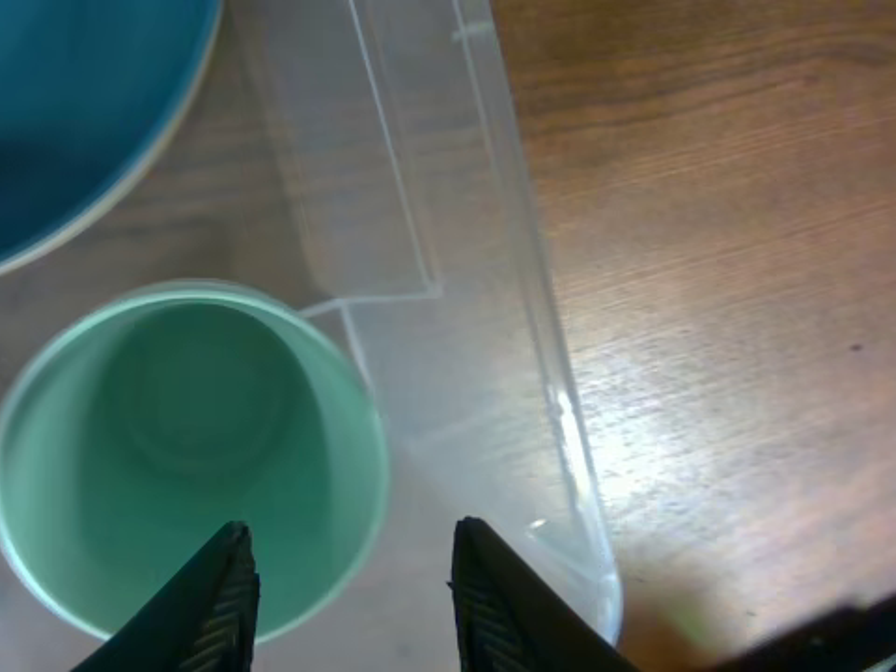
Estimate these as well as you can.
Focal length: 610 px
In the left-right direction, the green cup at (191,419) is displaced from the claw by 59 mm to the left.
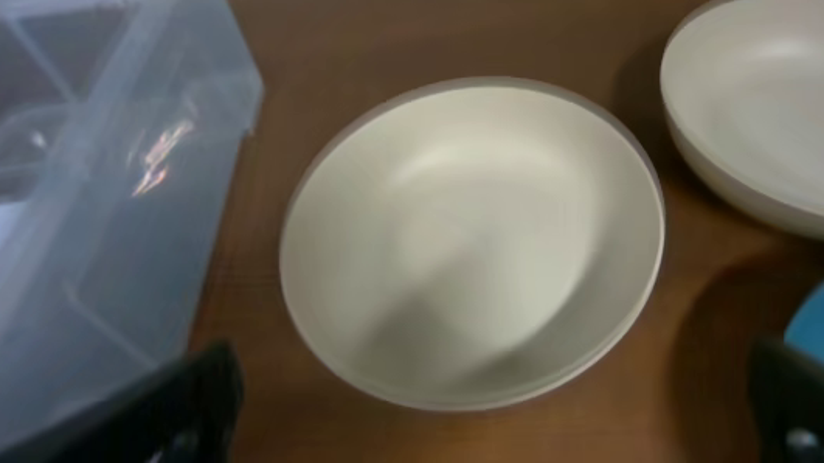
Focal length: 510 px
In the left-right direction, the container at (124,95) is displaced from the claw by 171 mm to the left.
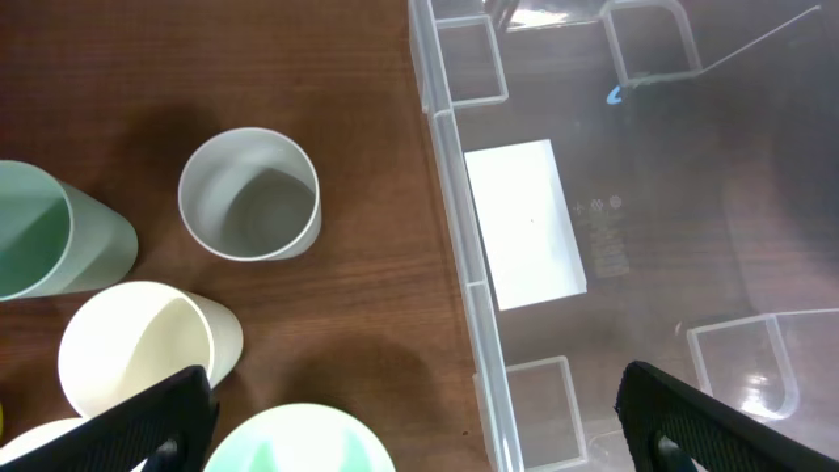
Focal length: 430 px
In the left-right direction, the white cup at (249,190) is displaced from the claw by 123 mm to the left.
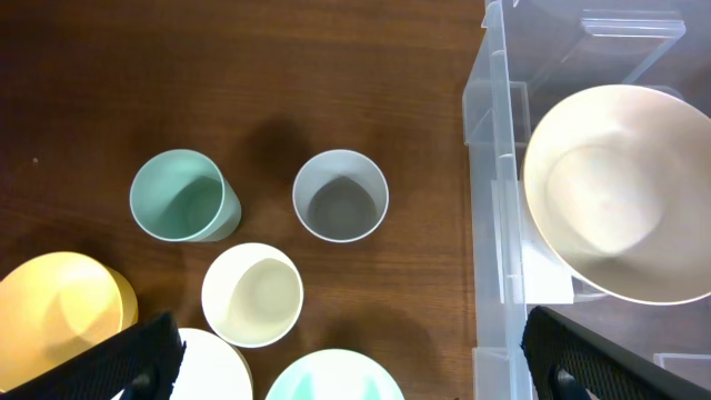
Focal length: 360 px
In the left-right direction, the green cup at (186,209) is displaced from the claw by 171 mm to the left.
